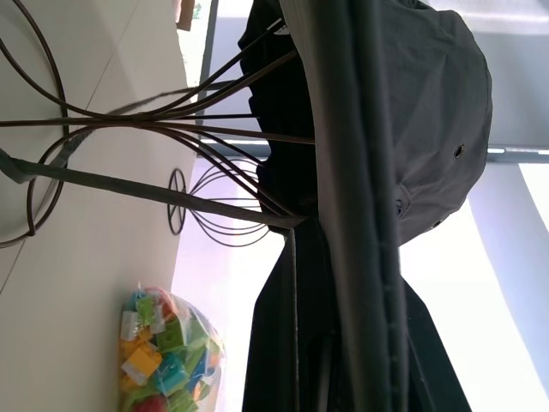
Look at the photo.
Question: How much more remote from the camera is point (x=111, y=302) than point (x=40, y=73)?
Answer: 0.126 metres

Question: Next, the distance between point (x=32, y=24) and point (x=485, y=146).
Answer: 0.311 metres

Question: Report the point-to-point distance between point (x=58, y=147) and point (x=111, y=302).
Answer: 0.192 metres

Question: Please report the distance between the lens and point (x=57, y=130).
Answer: 0.293 metres

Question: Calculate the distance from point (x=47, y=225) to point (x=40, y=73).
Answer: 0.123 metres

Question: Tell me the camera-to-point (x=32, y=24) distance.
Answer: 0.250 metres

